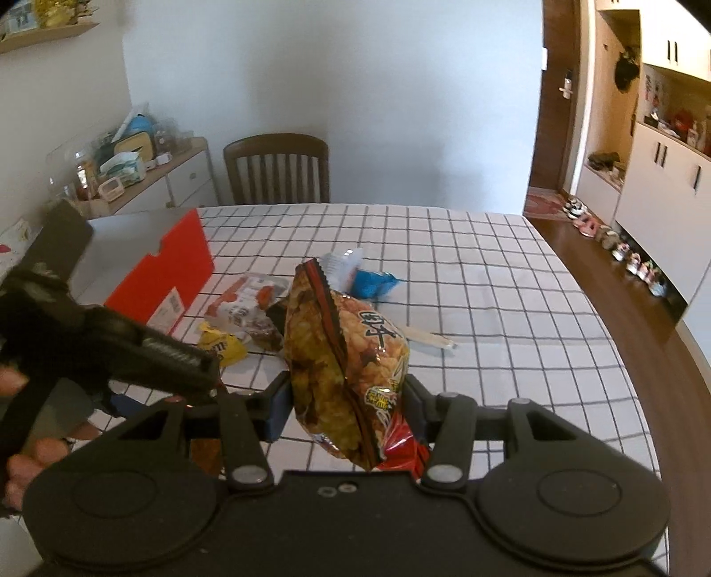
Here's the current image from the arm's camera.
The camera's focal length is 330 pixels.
Find the distance between the black grid at pixel (511, 284) and the camera. Report lengths in centimeters. Return JSON.
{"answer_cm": 41.1}
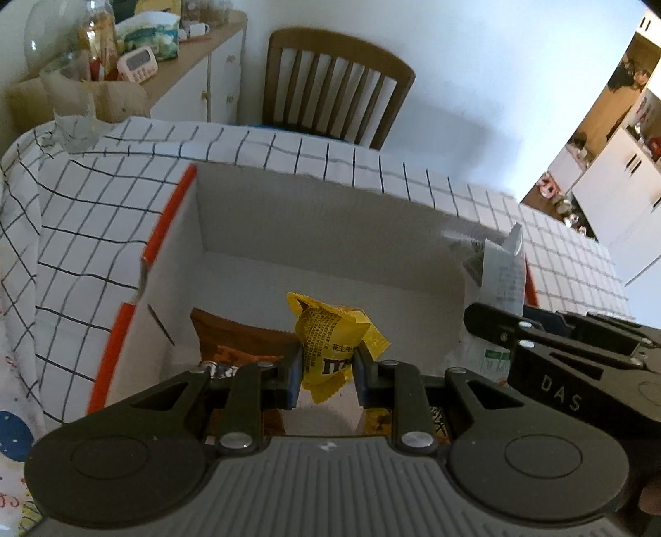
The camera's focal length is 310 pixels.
Find the distance between the point at (200, 168) and the camera. Report lengths in centimeters. Return JSON.
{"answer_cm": 19.8}
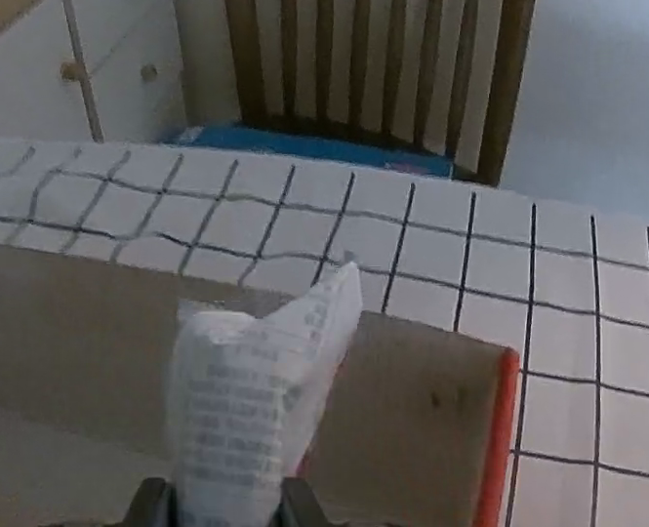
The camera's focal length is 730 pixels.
Find the distance between the point at (466, 250) and the camera. Report lengths in centimeters. Return JSON.
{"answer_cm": 40.4}
